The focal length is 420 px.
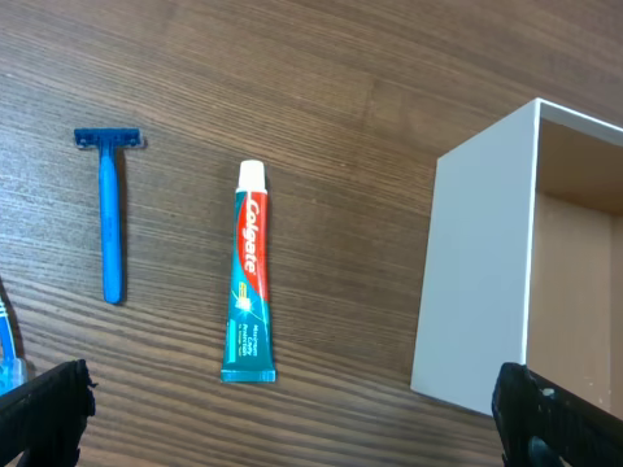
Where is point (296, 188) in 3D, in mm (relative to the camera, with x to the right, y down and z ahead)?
(-11, -33, 308)

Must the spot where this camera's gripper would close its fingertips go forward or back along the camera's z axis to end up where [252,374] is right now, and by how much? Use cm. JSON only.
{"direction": "forward", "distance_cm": 17.2}

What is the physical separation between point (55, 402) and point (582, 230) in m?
0.417

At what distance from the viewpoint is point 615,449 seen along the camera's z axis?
62mm

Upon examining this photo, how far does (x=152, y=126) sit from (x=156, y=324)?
13.4 cm

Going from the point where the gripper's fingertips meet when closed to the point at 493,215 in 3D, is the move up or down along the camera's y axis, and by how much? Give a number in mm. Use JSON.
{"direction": "up", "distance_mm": 45}

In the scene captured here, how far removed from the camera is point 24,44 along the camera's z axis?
0.272 metres

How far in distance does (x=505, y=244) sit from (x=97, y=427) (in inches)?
10.31

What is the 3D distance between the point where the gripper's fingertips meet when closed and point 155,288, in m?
0.197

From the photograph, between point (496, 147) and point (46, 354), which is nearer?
point (46, 354)

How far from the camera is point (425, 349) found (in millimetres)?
300

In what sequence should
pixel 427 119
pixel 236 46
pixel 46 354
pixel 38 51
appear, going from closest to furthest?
pixel 46 354 → pixel 38 51 → pixel 236 46 → pixel 427 119

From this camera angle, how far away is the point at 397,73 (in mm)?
354

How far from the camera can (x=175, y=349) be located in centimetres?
26.4

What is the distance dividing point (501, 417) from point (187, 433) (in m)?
0.219

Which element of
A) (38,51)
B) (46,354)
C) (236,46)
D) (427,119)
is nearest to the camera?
(46,354)

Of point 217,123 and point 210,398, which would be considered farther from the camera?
point 217,123

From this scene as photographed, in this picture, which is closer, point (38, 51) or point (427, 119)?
point (38, 51)

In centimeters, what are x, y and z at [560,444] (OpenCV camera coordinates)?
(4.3, 3.7, 7.4)

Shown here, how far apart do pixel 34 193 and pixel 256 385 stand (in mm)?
187

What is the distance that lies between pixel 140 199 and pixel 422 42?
0.270 m

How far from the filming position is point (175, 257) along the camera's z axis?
0.899ft

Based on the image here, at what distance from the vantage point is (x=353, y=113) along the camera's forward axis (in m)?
0.334

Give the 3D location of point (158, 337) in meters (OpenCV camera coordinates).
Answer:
(-0.097, 0.066, 0.262)

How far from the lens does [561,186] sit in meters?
0.354

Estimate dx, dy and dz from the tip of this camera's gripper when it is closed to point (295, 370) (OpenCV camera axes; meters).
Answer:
(-0.007, 0.058, 0.188)

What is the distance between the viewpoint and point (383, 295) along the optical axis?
0.312m
